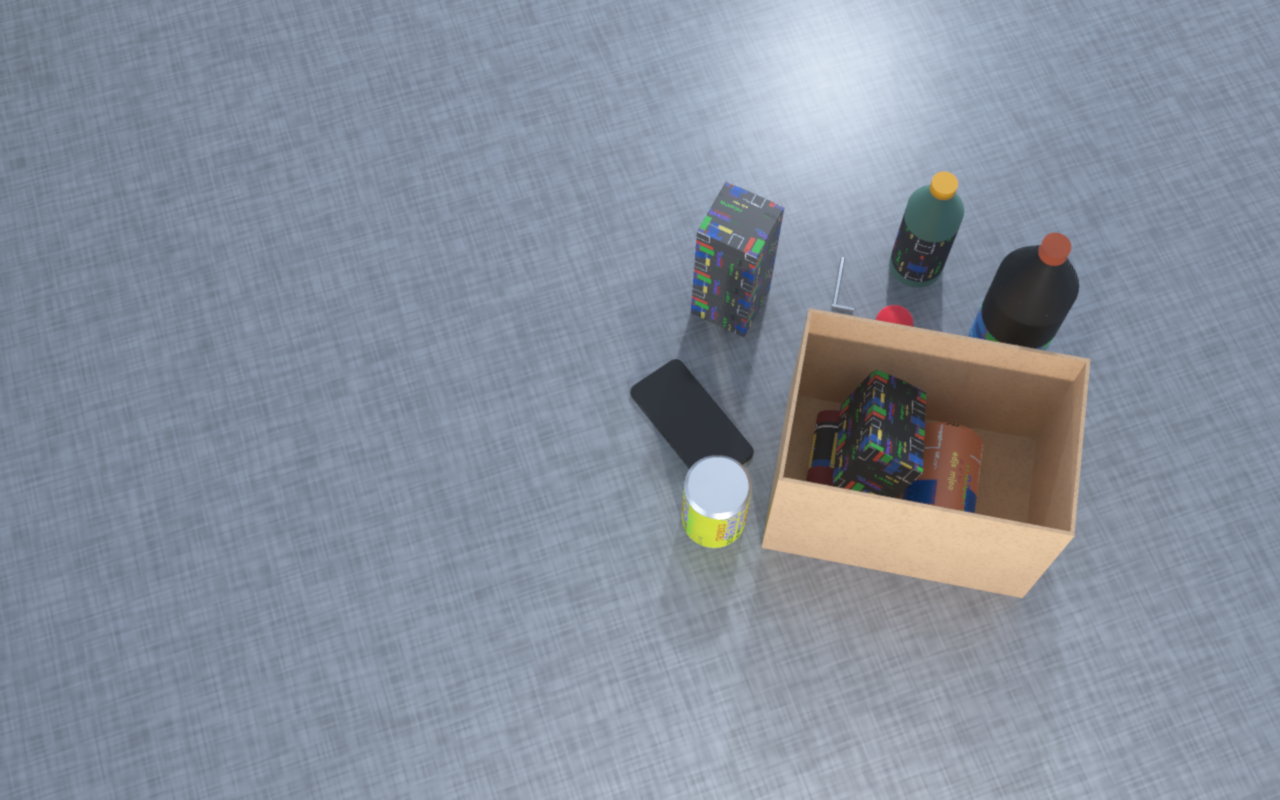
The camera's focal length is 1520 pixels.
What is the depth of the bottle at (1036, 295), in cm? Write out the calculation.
True span ≈ 8.6 cm
Edges: (994, 276), (1069, 310)
Apparent span = √((1069 − 994)² + (310 − 276)²) = 82 px
Depth = focal length × true span ÷ apparent span = 1520 × 8.6 ÷ 82 = 159.4 cm
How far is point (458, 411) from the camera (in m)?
1.81
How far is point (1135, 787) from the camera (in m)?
1.64
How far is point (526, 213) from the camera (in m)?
1.92
